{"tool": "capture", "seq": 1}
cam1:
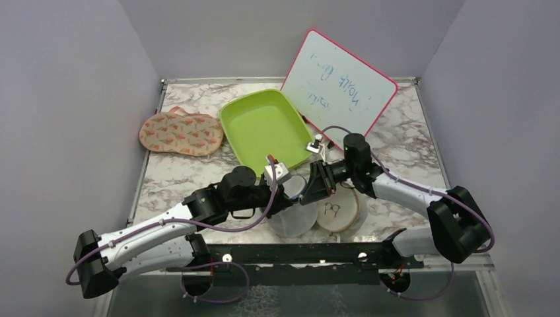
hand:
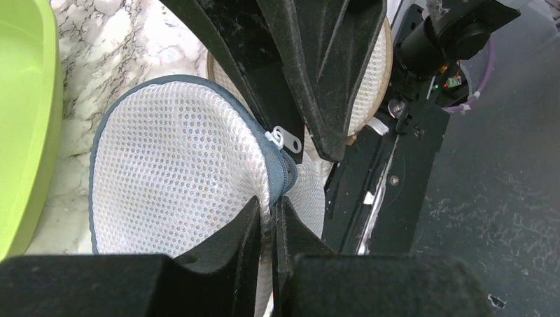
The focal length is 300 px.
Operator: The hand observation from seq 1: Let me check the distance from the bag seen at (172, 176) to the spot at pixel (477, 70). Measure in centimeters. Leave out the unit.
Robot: 49.2
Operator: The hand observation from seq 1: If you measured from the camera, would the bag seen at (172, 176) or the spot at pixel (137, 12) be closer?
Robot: bag seen at (172, 176)
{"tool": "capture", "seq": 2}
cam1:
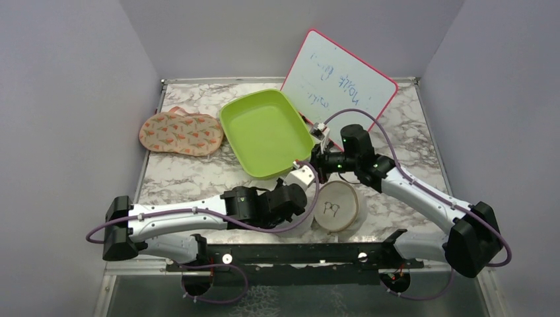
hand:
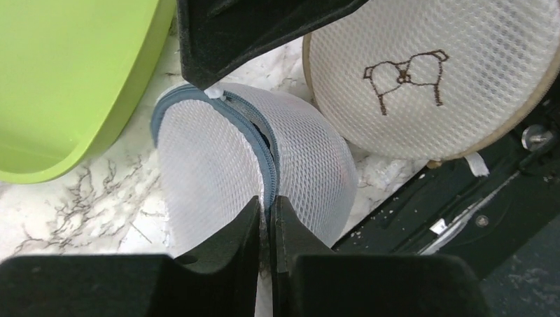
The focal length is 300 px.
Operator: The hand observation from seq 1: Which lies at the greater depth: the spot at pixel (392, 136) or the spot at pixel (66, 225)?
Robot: spot at pixel (392, 136)
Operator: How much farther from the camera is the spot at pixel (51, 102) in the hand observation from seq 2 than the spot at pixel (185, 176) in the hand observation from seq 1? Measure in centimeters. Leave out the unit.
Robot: 14.0
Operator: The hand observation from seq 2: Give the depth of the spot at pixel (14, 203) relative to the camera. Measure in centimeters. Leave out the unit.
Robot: 31.5
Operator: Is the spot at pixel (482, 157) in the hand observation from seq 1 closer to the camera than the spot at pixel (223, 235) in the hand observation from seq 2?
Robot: no
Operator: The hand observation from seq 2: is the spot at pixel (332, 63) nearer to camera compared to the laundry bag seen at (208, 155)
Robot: no
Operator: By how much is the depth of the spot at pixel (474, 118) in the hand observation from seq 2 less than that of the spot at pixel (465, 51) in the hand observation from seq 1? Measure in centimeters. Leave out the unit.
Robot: 13.5
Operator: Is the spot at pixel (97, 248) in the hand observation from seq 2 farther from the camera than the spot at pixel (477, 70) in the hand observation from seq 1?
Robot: no
